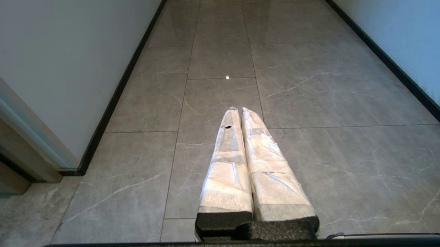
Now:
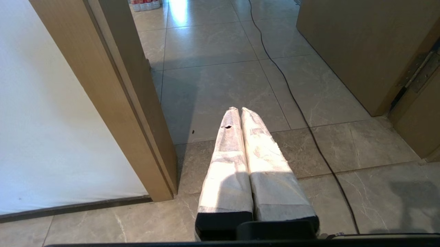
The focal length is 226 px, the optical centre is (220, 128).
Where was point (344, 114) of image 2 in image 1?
[401, 116]
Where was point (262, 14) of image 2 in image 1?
[310, 13]
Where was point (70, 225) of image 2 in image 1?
[136, 194]
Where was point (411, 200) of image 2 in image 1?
out of view
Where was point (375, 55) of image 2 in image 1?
out of view
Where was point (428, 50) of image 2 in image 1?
out of view
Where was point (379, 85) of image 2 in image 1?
out of view
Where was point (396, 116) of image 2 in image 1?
out of view
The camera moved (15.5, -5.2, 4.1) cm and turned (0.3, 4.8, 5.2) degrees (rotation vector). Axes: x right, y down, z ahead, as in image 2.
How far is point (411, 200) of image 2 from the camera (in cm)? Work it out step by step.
Same point in image 1: out of view, so can't triangulate
Depth by eye ≈ 78.8 cm
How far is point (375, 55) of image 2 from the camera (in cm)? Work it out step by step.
Same point in image 1: out of view, so can't triangulate
Depth by eye ≈ 98.9 cm
